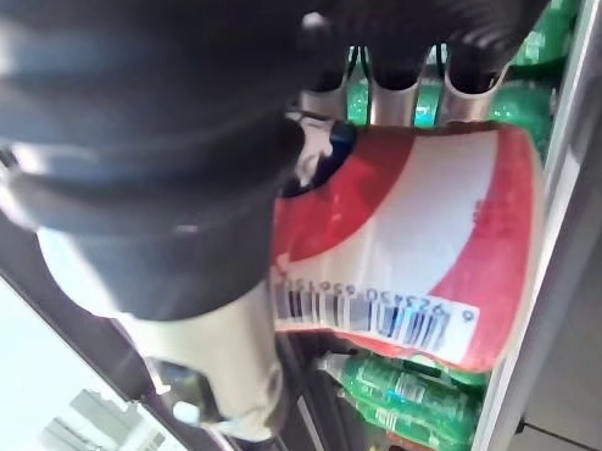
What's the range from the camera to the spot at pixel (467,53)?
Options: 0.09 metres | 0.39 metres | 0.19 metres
0.09 metres
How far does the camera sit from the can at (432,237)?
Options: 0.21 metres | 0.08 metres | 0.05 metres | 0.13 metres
0.08 metres
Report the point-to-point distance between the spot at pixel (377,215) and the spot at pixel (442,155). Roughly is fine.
0.02 metres.
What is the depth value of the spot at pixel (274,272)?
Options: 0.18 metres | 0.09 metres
0.09 metres
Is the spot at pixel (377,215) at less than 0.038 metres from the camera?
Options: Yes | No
No
